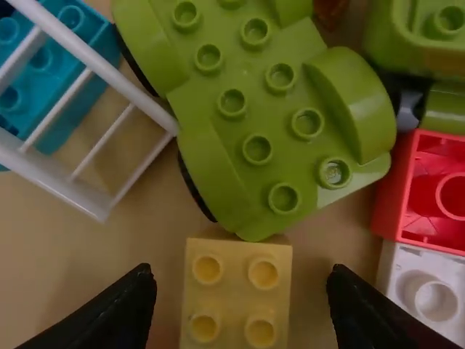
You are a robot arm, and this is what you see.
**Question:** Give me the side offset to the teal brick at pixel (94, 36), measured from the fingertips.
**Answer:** left: 51 millimetres

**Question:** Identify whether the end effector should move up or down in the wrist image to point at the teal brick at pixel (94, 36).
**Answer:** up

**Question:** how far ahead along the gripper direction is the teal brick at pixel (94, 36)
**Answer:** ~39 millimetres

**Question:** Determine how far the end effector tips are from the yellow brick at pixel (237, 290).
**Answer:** ~8 millimetres

